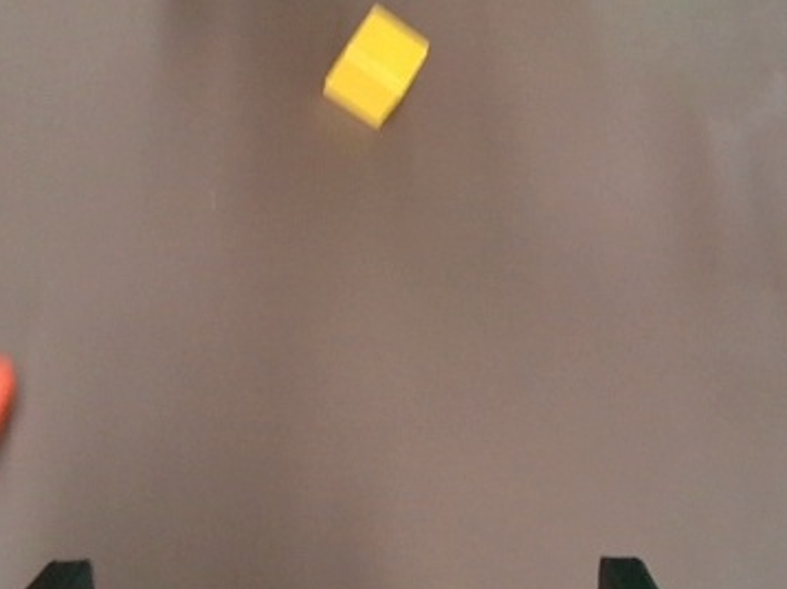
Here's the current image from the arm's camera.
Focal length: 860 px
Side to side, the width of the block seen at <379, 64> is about 5 centimetres.
